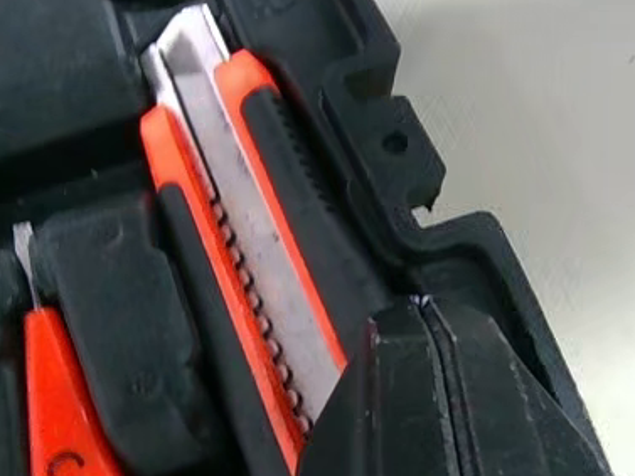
[INFO] farther from camera (the surface at 494,182 vs the surface at 66,226): The surface at 494,182.
[INFO] the surface at 214,108 range from camera: 13.3 cm.
[INFO] camera range to the surface at 534,135: 14.9 cm.
[INFO] 3D distance between the surface at 494,182 and the surface at 100,184: 8.2 cm.
